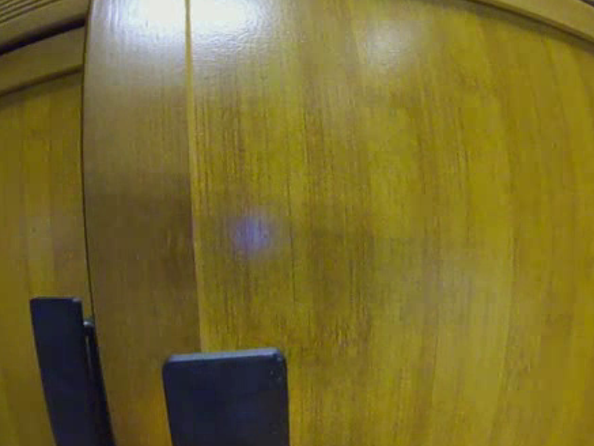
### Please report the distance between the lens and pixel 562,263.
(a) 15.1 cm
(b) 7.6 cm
a

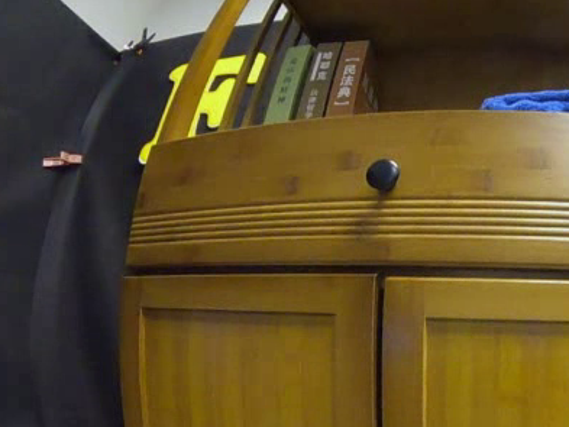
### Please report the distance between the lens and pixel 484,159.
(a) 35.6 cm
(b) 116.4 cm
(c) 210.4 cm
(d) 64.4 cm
a

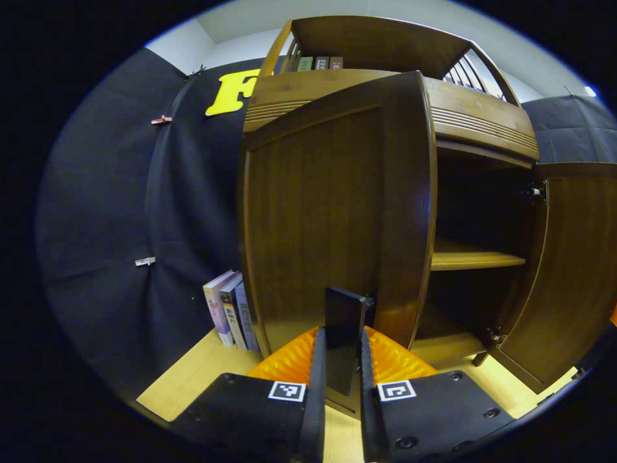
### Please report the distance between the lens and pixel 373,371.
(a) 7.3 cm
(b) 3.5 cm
a

